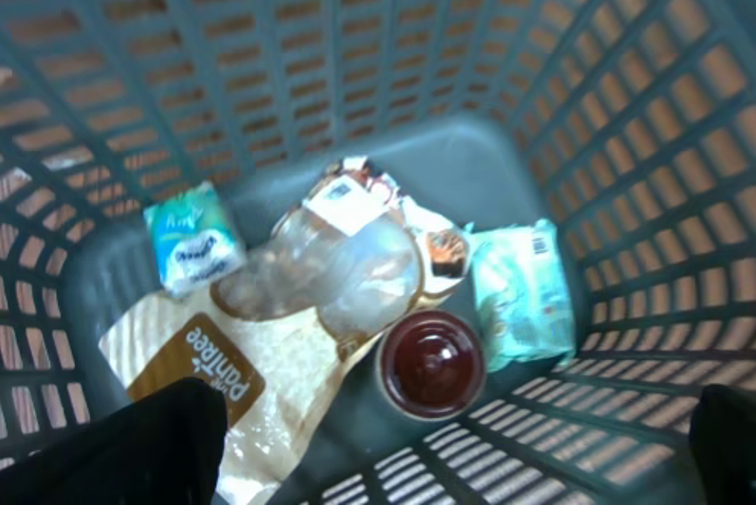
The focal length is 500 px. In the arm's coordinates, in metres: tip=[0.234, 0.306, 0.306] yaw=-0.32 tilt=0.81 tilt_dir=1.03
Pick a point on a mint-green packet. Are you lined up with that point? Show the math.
Mint-green packet: pixel (198, 247)
Going straight down, the gripper lands at: (361, 402)
Error right in the picture ≈ -0.113 m
Error up in the picture ≈ 0.093 m
Picture right, in the arm's axes = (cos(yaw), sin(yaw)) = (cos(-0.32), sin(-0.32)) = (0.949, -0.315)
Picture up, in the arm's axes = (-sin(yaw), cos(yaw)) = (0.315, 0.949)
Move = error right * picture right + error up * picture up = -0.113 * (0.949, -0.315) + 0.093 * (0.315, 0.949) = (-0.078, 0.124) m
New position = tip + move = (0.234, 0.306) + (-0.078, 0.124) = (0.156, 0.430) m
Length of the move = sqrt((-0.078)^2 + 0.124^2) = 0.146 m
Lined up (within 0.02 m)? 0.146 >= 0.02, so no
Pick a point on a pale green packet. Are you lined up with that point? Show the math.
Pale green packet: pixel (528, 324)
Going straight down, the gripper lands at: (361, 402)
Error right in the picture ≈ 0.116 m
Error up in the picture ≈ 0.055 m
Picture right, in the arm's axes = (cos(yaw), sin(yaw)) = (cos(-0.32), sin(-0.32)) = (0.949, -0.315)
Picture up, in the arm's axes = (-sin(yaw), cos(yaw)) = (0.315, 0.949)
Move = error right * picture right + error up * picture up = 0.116 * (0.949, -0.315) + 0.055 * (0.315, 0.949) = (0.127, 0.016) m
New position = tip + move = (0.234, 0.306) + (0.127, 0.016) = (0.361, 0.322) m
Length of the move = sqrt(0.127^2 + 0.016^2) = 0.128 m
Lined up (within 0.02 m)? 0.128 >= 0.02, so no
